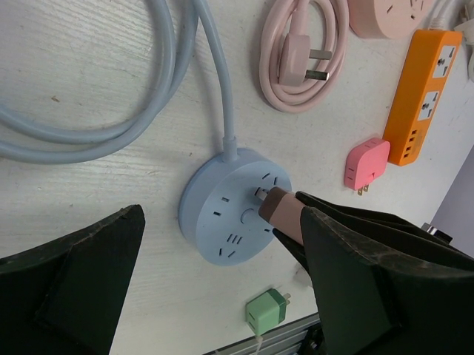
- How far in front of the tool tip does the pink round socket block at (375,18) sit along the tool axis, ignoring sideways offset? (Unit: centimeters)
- 17.2cm.
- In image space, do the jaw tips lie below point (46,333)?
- No.
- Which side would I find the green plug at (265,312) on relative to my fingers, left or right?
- Right.
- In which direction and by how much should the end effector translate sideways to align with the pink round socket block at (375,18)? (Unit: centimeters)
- Right 12.3cm.
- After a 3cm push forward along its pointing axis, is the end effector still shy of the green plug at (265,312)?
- No.
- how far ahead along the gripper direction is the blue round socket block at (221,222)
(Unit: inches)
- 1.5in.
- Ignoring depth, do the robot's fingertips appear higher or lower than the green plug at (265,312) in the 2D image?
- Higher.
